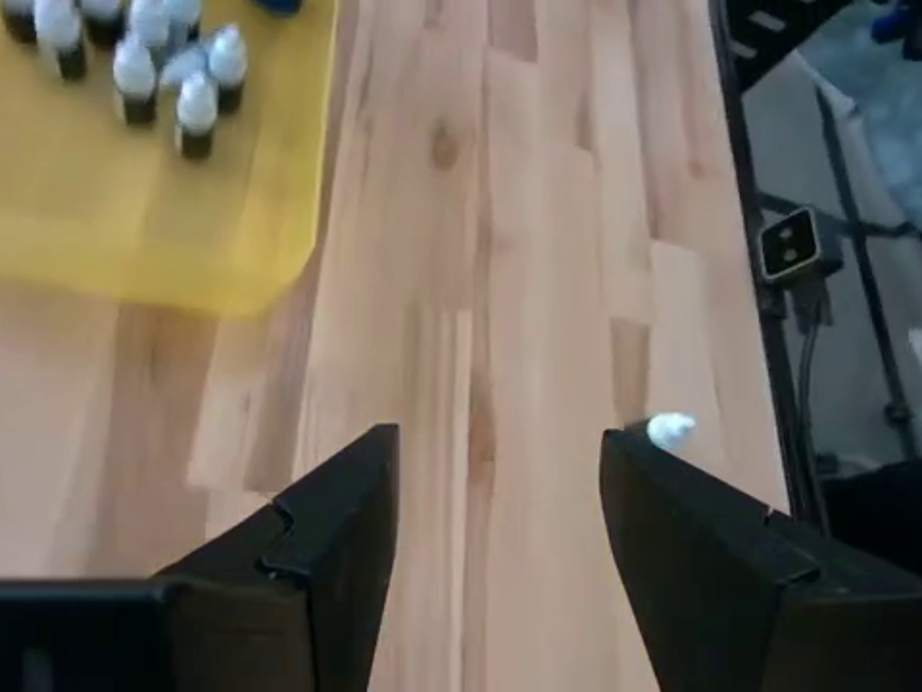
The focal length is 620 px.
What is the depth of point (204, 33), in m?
0.346
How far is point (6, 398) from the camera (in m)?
0.250
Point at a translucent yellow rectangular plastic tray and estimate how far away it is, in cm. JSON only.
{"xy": [0, 183], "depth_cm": 27.6}
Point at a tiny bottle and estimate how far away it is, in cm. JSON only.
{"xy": [227, 54], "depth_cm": 30.0}
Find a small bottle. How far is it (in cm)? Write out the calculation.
Location: (196, 97)
Edges: (193, 159), (199, 74)
Apparent span = √((199 - 193)² + (159 - 74)²) = 85 px
Physical span ≈ 4.3 cm
Depth = focal length × physical span / apparent span = 620 × 4.3 / 85 = 31.4 cm
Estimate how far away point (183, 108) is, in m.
0.288
